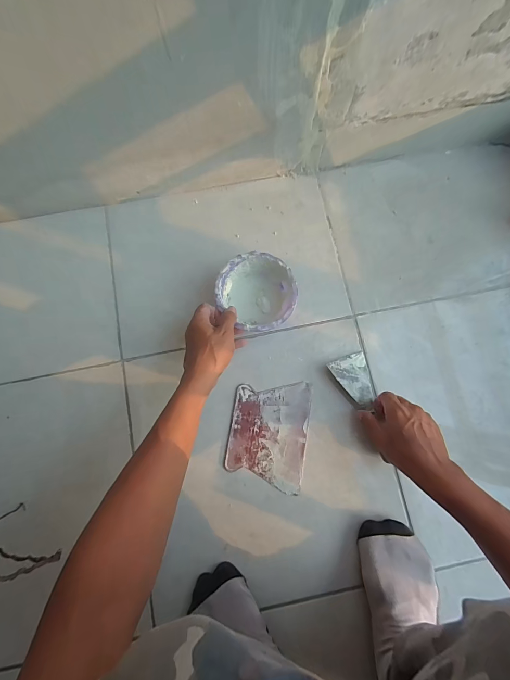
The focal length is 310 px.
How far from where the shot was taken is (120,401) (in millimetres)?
499

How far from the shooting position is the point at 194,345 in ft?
1.371

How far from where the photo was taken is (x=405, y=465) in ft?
1.292

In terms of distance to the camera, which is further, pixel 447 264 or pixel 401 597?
pixel 447 264

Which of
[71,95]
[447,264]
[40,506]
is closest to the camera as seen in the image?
[71,95]

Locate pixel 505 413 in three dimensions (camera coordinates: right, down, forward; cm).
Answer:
(42.1, 12.4, 51.5)

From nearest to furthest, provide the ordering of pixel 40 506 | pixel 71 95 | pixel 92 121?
pixel 71 95 < pixel 92 121 < pixel 40 506

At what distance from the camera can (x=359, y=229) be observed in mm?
557

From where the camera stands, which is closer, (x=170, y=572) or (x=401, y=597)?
(x=401, y=597)

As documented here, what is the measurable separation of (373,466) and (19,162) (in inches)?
27.42

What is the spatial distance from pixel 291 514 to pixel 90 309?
473mm

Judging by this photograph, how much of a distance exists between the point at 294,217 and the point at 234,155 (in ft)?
0.473

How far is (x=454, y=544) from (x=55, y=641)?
0.517m

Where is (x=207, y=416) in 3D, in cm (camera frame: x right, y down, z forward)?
(-7.6, 12.3, 49.5)

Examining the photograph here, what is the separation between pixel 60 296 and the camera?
0.529 metres

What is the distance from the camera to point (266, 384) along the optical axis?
0.506 metres

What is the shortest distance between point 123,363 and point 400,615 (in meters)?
0.528

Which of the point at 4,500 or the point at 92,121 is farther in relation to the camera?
the point at 4,500

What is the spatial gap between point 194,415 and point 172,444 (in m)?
0.044

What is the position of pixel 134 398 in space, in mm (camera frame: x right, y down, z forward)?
(-198, 96, 504)

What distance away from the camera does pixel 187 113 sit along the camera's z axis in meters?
0.424

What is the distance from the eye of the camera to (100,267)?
542 millimetres

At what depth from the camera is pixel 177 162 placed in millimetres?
503
